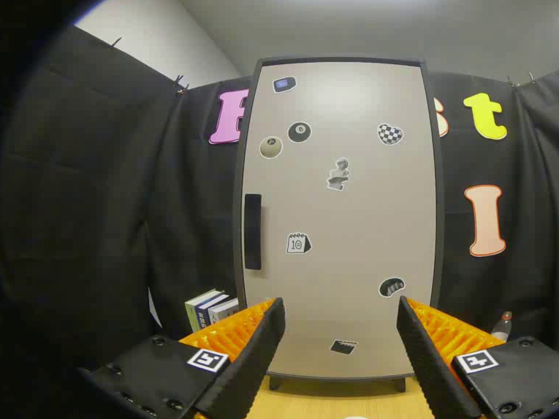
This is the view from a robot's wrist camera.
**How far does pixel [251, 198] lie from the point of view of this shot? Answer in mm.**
403 mm

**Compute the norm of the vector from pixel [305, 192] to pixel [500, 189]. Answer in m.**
0.843 m

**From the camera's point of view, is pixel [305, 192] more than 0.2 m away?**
yep

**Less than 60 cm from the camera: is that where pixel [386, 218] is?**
yep

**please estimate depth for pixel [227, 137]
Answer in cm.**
97.5 cm

